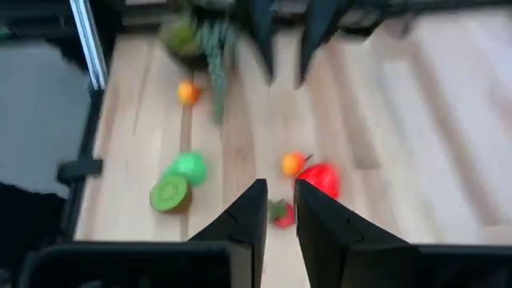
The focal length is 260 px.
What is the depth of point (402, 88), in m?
0.41
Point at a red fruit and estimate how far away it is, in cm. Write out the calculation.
Position in the image: (321, 174)
Opposite edges: (307, 168), (340, 186)
Size in the image = √((340 − 307)² + (186 − 168)²) = 38 px
Real size ≈ 4.6 cm
Distance from the camera = focal length × real size / size in the image = 260 × 4.6 / 38 = 31.5 cm
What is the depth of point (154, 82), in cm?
42.5
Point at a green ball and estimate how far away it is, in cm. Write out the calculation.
Position in the image: (187, 166)
Opposite edges: (173, 162), (207, 172)
Size in the image = √((207 − 173)² + (172 − 162)²) = 35 px
Real size ≈ 4.7 cm
Distance from the camera = focal length × real size / size in the image = 260 × 4.7 / 35 = 34.9 cm
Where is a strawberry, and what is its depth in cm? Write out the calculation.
Position in the image: (280, 208)
Opposite edges: (281, 200), (281, 227)
Size in the image = 227 − 200 = 27 px
Real size ≈ 3.2 cm
Distance from the camera = focal length × real size / size in the image = 260 × 3.2 / 27 = 30.8 cm
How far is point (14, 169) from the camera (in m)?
0.36
